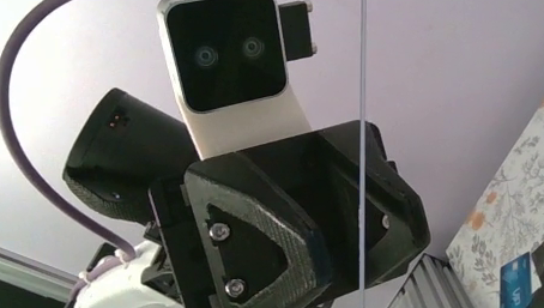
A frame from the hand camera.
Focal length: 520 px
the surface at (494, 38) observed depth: 70.2cm
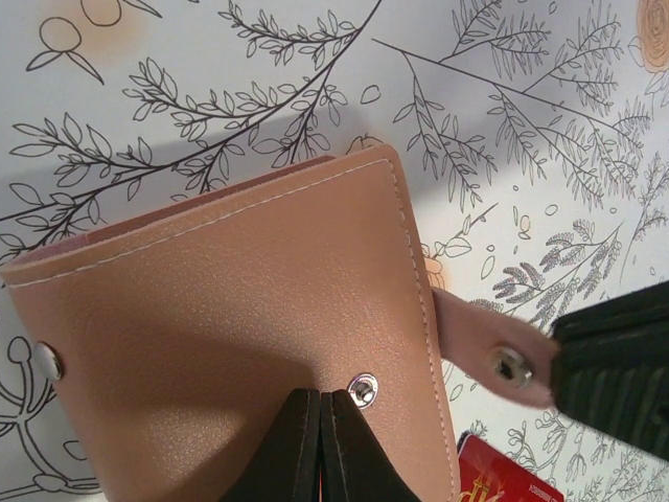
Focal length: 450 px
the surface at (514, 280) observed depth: 16.0cm
